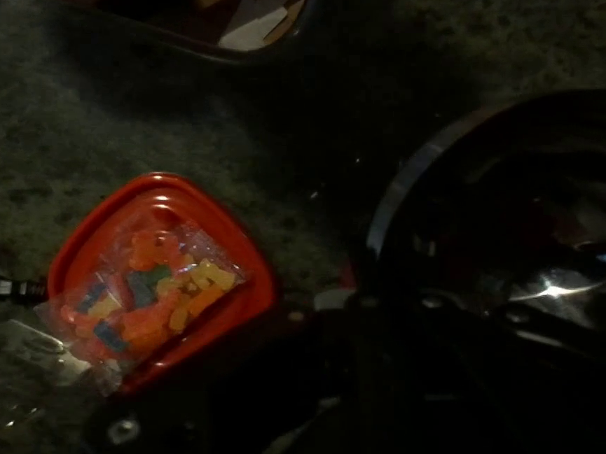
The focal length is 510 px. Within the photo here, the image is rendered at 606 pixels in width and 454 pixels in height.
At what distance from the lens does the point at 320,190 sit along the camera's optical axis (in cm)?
37.9

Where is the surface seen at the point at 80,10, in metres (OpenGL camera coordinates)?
(-0.169, 0.165, -0.383)

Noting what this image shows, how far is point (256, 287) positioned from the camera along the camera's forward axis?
0.377 metres

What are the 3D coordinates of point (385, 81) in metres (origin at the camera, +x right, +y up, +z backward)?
(0.058, 0.103, -0.369)

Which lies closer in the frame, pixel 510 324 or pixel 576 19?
pixel 510 324

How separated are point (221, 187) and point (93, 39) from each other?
14.9 cm

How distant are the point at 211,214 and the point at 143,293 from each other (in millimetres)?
77

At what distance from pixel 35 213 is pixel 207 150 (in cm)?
14.8

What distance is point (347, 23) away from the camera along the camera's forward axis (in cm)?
36.8

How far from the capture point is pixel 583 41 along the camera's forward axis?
1.165 ft

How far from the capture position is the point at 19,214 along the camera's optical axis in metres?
0.397

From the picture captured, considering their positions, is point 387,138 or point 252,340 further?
point 387,138

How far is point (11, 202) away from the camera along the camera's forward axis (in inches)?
15.61

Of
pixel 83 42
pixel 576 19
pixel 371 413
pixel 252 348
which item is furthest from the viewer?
pixel 83 42

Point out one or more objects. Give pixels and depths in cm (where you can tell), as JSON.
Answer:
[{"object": "bowl", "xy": [564, 207]}, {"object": "red plate", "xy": [260, 277], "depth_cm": 37.6}]

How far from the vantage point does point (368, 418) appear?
0.264 ft

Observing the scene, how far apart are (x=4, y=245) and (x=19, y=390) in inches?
4.72

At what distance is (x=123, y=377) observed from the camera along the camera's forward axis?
37.8 centimetres
